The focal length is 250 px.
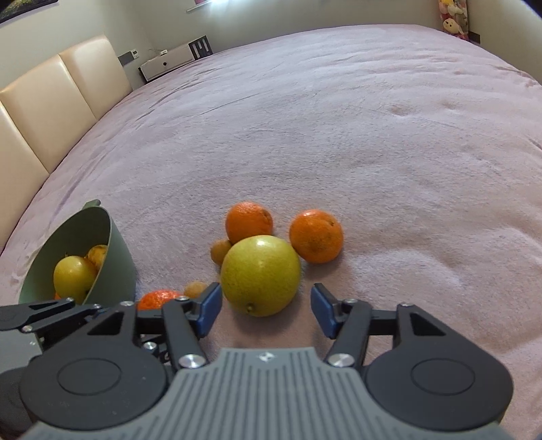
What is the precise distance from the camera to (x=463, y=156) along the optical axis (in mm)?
235

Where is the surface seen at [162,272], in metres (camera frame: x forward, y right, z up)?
(0.268, -0.119, -0.050)

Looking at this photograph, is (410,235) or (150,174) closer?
(410,235)

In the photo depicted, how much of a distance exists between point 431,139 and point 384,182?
116 millimetres

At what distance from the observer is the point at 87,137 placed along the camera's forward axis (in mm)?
945

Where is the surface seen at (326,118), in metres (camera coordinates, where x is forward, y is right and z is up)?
(0.367, 0.093, 0.174)

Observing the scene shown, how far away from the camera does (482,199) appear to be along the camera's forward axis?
0.193 meters

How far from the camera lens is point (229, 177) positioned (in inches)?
13.32

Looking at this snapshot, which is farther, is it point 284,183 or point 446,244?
point 284,183

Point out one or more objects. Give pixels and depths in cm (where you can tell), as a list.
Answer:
- pink blanket [338,135]: 32.7 cm
- large yellow-green fruit [261,274]: 17.7 cm
- held tangerine [157,299]
- cream padded headboard [50,101]
- white nightstand [169,61]: 149.0 cm
- small brown fruit [220,250]

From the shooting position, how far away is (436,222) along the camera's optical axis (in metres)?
0.199

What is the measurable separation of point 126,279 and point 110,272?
3.2 cm

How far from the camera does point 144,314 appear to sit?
0.281 feet

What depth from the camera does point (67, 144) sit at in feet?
3.016

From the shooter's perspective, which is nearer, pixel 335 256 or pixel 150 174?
pixel 335 256

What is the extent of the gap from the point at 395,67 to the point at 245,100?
0.374 meters

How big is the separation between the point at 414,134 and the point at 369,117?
0.265 feet

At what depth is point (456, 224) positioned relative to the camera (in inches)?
7.49
